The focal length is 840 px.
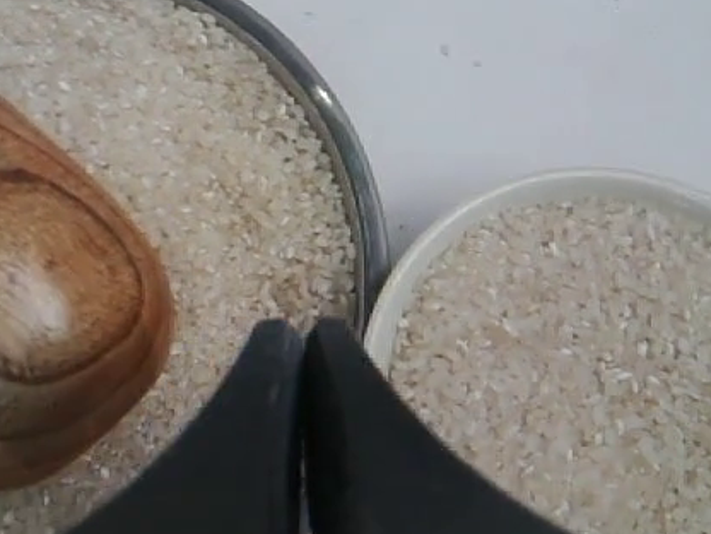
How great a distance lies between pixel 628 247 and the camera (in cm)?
22.9

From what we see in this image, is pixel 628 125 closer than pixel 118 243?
No

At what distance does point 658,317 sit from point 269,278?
0.340 ft

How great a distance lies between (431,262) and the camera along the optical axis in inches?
8.78

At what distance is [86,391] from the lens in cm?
18.0

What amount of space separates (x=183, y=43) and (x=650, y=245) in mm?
150

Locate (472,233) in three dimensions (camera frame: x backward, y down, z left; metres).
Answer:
(-0.226, -0.009, -0.031)

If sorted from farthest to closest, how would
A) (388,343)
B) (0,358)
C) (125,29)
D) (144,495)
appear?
(125,29)
(388,343)
(0,358)
(144,495)

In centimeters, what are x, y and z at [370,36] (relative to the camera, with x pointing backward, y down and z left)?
(-30.1, -8.3, -0.5)

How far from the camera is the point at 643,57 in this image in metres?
0.306

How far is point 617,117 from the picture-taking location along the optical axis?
29.8cm

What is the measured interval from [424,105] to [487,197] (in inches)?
3.04

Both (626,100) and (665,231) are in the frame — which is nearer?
(665,231)

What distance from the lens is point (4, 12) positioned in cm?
25.7

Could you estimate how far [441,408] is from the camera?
215 mm

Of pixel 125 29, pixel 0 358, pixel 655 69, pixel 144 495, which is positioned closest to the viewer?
pixel 144 495

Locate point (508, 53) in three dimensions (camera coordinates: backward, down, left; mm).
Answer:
(-303, -76, -55)

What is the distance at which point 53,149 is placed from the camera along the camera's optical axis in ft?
0.649

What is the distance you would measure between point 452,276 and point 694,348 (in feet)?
0.208

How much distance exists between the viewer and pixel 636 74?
30.4 cm

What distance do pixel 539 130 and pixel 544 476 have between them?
127mm

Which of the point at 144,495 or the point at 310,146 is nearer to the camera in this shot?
the point at 144,495

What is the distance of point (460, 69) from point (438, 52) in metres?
0.010
